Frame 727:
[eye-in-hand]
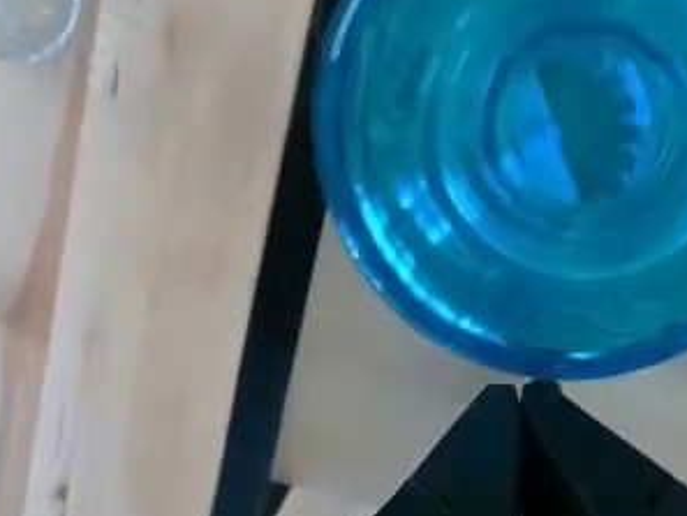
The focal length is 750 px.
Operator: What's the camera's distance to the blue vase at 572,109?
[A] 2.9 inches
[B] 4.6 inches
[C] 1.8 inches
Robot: B
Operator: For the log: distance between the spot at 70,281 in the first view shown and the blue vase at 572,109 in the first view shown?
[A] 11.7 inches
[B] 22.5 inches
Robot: A
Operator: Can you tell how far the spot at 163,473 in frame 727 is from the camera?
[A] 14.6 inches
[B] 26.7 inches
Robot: A
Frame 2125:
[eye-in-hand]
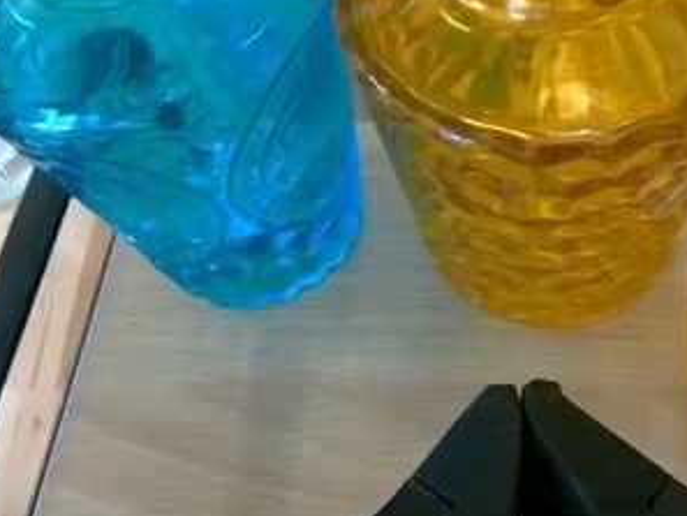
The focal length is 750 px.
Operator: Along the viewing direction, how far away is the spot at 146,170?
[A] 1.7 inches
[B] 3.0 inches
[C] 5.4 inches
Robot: C
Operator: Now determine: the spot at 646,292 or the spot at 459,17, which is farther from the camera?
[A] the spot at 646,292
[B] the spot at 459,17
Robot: A
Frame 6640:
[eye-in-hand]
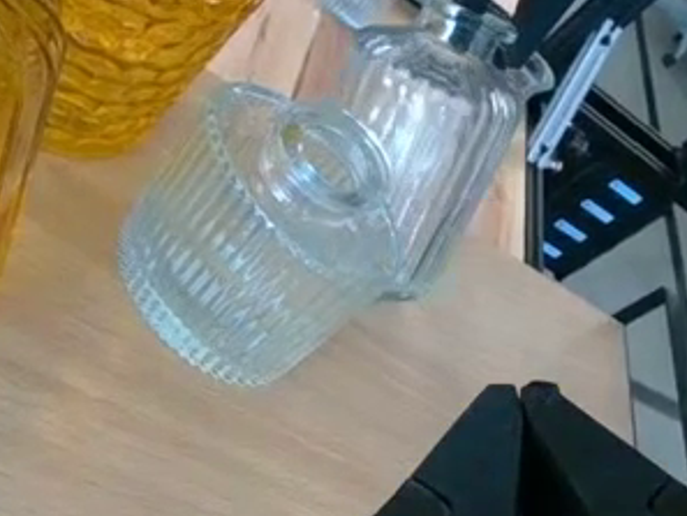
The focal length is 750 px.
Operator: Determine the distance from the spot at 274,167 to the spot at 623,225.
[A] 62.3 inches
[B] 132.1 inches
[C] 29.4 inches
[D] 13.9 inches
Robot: C
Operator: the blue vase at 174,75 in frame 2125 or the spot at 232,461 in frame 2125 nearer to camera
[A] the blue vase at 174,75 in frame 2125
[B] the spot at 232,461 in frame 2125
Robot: A
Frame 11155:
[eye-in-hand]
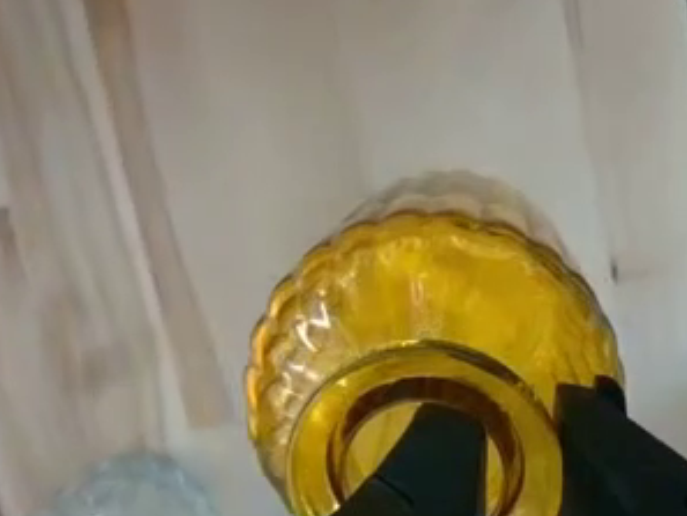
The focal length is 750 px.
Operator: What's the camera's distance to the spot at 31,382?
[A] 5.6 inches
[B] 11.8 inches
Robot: B
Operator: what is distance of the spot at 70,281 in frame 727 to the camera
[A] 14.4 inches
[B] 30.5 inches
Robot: A
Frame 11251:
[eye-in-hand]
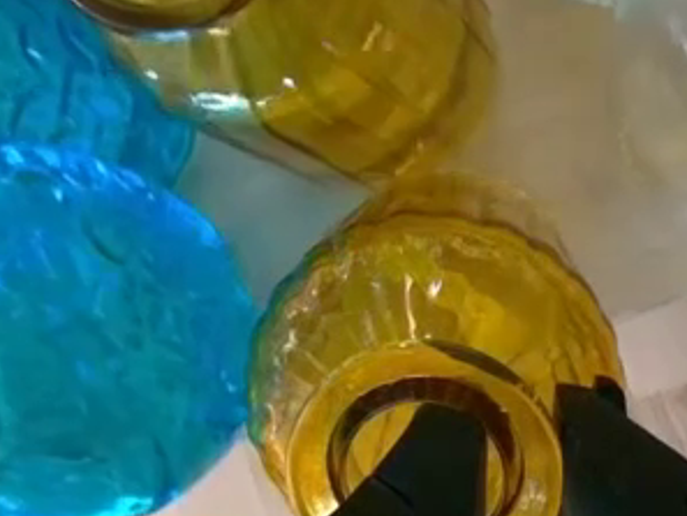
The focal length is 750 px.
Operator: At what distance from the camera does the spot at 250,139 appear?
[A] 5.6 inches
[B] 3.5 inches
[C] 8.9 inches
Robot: A
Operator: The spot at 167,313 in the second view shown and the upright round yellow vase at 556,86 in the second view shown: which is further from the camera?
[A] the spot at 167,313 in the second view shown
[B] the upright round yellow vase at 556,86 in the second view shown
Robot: A
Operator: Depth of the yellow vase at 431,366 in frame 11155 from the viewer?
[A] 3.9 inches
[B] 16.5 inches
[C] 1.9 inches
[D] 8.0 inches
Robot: A
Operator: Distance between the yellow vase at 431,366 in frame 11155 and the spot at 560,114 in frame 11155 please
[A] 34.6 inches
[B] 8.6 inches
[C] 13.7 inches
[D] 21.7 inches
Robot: B
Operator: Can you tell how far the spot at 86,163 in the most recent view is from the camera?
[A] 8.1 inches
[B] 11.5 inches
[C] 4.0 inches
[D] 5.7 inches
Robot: D
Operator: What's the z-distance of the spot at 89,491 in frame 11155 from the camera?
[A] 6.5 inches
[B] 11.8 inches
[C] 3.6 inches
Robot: B
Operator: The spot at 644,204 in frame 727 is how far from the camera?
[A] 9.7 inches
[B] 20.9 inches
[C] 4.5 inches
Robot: C
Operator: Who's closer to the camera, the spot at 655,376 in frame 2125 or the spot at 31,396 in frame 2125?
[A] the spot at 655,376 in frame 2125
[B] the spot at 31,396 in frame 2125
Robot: A
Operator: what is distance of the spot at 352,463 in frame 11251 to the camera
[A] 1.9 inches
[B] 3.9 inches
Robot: B
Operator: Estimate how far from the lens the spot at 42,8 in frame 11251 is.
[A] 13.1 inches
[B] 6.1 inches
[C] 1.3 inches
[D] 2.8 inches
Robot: B
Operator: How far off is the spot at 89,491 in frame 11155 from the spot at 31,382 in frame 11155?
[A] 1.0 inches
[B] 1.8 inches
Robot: B
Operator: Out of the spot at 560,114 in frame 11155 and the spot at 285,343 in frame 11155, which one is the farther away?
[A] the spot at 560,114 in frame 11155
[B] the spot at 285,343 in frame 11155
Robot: A
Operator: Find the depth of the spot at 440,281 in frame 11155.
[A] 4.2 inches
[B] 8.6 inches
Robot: A
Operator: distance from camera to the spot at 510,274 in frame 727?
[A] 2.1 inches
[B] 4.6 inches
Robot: B
